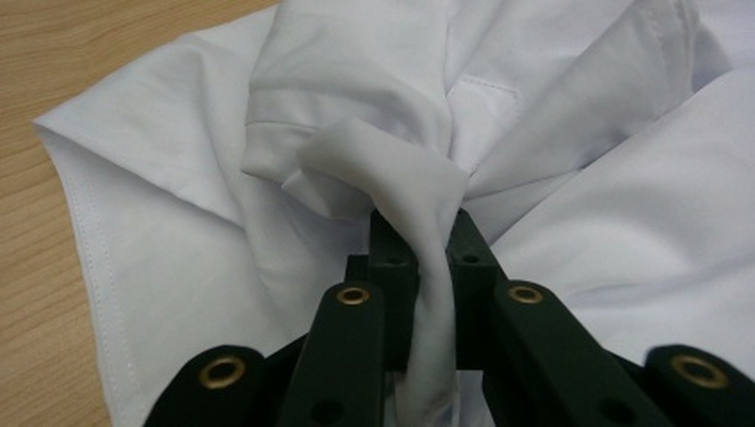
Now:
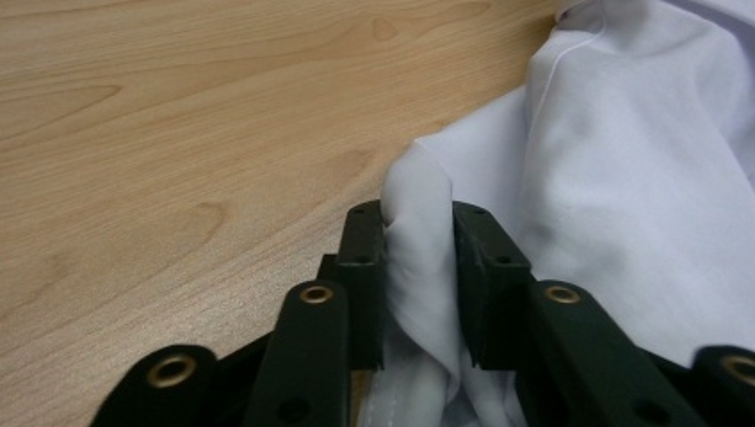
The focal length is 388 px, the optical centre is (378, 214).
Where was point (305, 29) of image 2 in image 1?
out of view
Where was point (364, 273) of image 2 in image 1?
on the gripper
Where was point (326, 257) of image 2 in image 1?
on the gripper
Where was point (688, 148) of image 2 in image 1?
out of view
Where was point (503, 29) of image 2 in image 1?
out of view
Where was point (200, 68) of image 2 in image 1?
out of view
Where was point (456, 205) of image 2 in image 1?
moved
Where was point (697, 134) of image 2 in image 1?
out of view
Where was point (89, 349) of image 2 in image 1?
out of view
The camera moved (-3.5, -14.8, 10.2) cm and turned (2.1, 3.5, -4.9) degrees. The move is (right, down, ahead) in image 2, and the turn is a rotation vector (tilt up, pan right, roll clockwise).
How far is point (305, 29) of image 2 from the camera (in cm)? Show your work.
In image 1: out of view, so can't triangulate
Estimated depth ≈ 16.3 cm
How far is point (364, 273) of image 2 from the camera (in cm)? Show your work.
In image 1: it moves with the camera, so can't triangulate
Estimated depth ≈ 7.3 cm
